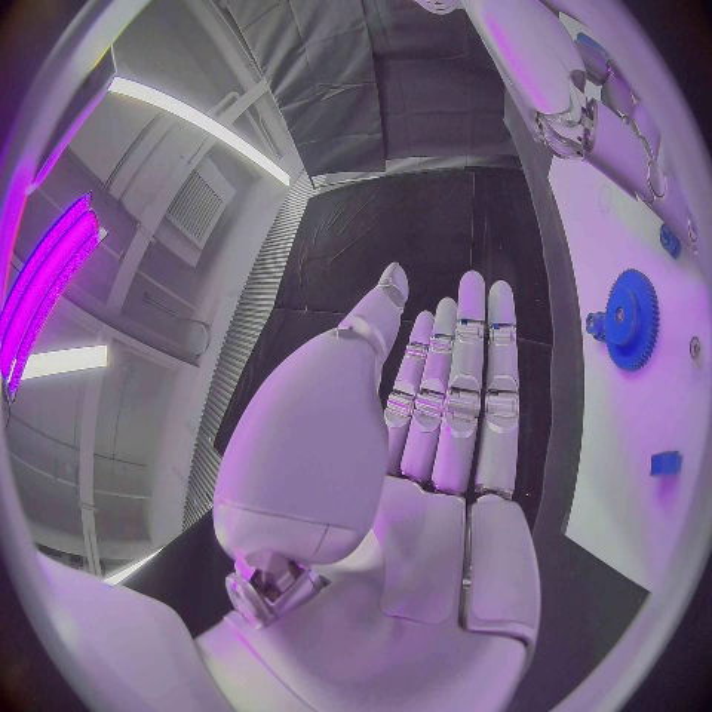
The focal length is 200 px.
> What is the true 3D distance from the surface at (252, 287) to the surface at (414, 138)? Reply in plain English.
~54.0 in
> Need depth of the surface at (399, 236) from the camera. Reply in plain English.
About 33.5 in from the camera.
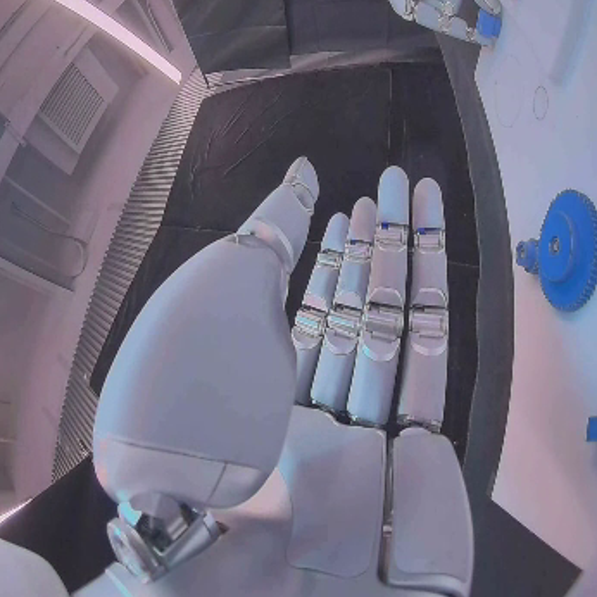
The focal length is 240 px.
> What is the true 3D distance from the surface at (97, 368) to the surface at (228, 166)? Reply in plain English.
~43.7 in
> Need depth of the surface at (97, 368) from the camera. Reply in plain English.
About 37.2 in from the camera.
